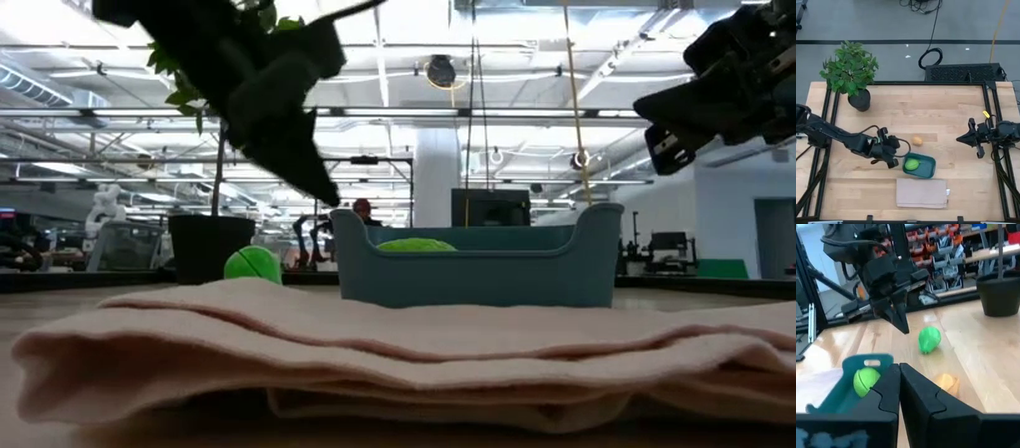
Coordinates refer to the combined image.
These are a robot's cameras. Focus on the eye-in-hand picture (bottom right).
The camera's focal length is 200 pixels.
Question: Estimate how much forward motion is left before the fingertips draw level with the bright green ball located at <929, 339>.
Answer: 31.1 centimeters

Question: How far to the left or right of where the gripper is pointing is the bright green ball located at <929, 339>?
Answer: 9.9 centimeters right

